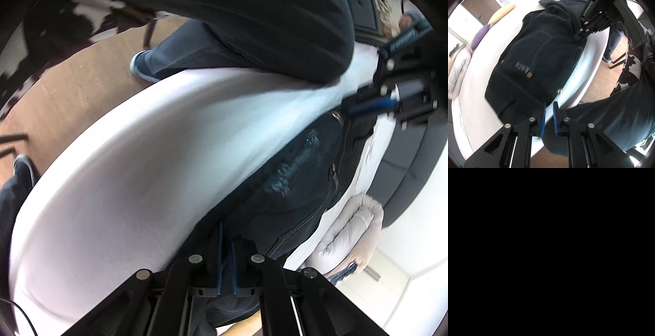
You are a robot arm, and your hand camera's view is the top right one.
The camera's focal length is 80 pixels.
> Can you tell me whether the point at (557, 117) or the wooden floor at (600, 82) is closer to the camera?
The point at (557, 117).
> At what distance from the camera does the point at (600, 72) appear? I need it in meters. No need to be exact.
About 0.78 meters.
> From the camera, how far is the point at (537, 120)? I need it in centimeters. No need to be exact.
About 7 centimeters.
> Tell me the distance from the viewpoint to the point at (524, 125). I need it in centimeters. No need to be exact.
About 6 centimeters.
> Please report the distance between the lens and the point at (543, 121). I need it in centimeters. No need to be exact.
About 8 centimeters.
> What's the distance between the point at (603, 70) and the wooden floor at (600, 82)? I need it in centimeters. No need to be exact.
About 16 centimeters.
